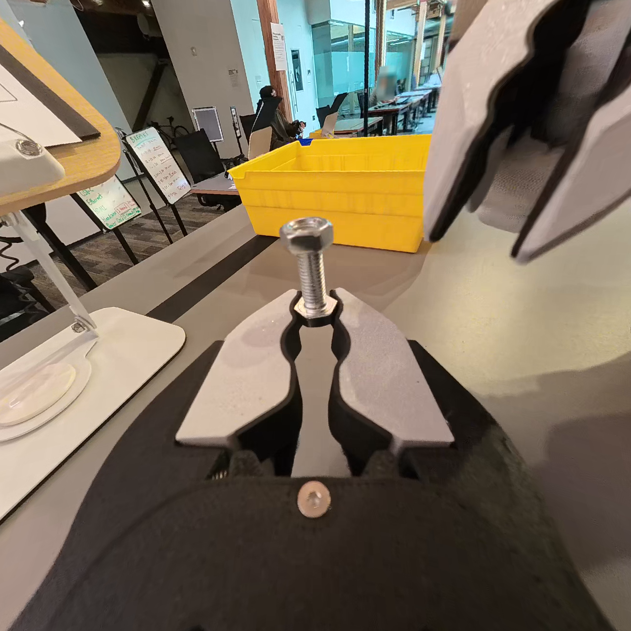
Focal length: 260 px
Depth of the point at (500, 60) from the viewer?
Approximately 7.2 centimetres.
Which is closer to the camera if you compare the point at (409, 246) and the point at (498, 360)?
The point at (498, 360).
Need depth of the point at (211, 363) from the camera.
Depth: 8.3 centimetres.
What's the distance to the point at (47, 322) from the camera position?
33.4 centimetres from the camera.
Looking at this photo, what's the depth of the point at (501, 337)?
About 23.3 centimetres.
What is the Euclidean distance between the point at (501, 337) and the point at (47, 322)?
It's about 51.2 centimetres.
20 centimetres — is the point at (71, 302) closer than that to the camera? Return a boolean.
false
